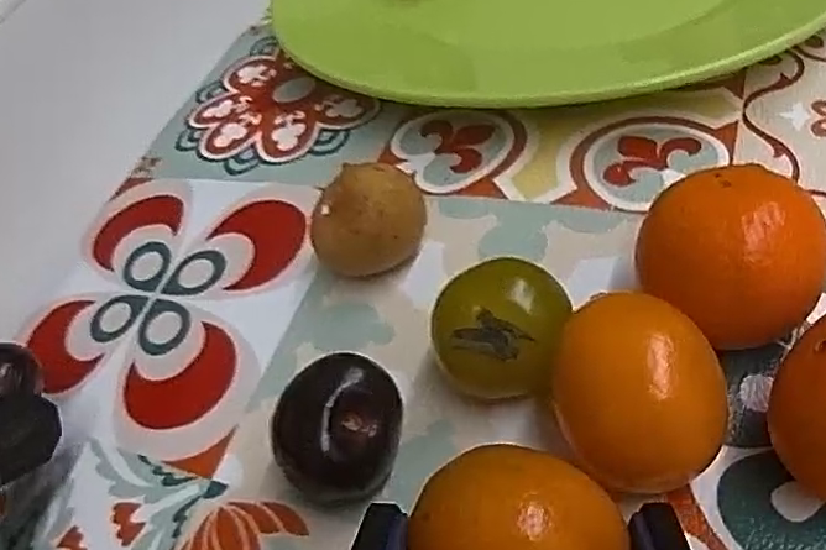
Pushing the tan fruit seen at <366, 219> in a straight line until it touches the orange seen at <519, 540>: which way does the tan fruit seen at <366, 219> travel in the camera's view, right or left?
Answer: Right
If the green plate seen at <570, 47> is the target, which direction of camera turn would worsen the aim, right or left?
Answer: Left
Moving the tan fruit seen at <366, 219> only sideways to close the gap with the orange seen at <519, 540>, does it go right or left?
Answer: Right
